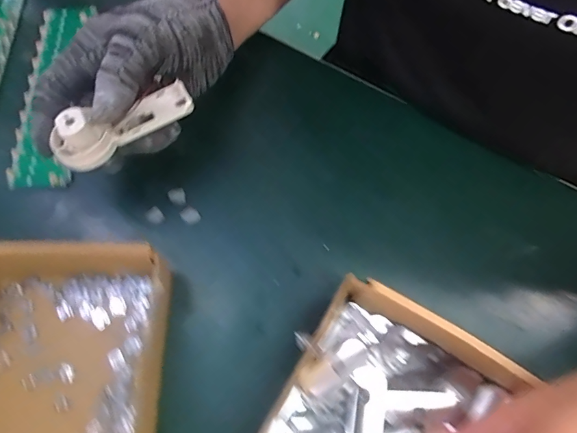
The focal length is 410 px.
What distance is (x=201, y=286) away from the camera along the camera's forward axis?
339mm

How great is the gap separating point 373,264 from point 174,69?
236mm

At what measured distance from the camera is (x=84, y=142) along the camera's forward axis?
0.831 feet

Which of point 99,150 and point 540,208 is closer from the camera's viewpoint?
point 99,150

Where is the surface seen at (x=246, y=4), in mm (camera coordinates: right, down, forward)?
(-34, -171, 327)

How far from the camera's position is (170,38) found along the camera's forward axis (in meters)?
0.264

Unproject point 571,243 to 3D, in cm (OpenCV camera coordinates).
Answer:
(23.3, 2.2, 34.9)

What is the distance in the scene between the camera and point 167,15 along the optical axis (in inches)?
10.40

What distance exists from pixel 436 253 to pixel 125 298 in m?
0.269

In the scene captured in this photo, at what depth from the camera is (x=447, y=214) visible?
37.9cm

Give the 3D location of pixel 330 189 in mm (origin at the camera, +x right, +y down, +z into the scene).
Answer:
(39, -25, 380)

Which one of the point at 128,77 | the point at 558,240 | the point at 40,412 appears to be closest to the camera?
the point at 128,77

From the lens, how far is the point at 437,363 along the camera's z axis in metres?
0.278

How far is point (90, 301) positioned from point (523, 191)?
36.6 centimetres

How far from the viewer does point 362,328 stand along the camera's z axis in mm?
286

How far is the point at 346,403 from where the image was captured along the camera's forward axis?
0.903 ft

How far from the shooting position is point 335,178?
0.381 meters

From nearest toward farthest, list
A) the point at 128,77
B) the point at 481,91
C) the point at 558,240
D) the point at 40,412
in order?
the point at 128,77 < the point at 40,412 < the point at 481,91 < the point at 558,240

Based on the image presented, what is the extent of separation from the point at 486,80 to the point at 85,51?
28.9 cm

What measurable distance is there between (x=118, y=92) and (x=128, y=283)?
13.7cm

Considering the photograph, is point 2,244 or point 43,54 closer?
point 2,244

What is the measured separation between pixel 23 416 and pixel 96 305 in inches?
3.38

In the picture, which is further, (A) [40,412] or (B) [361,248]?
(B) [361,248]
